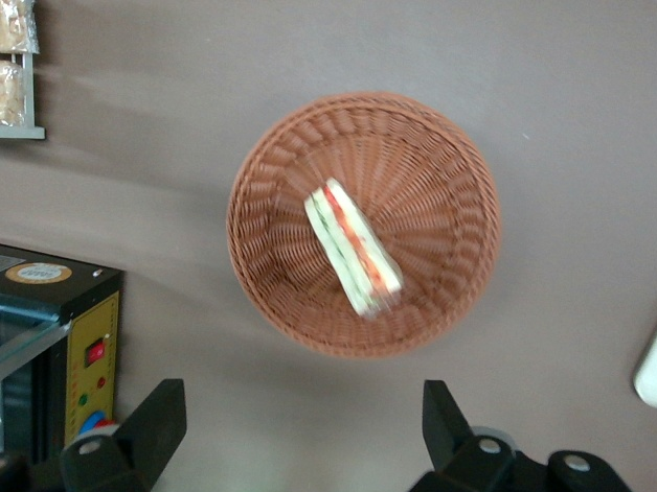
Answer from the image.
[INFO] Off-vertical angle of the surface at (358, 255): 51°
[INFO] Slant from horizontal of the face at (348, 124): 55°
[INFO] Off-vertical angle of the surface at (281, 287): 31°
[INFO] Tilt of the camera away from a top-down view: 15°
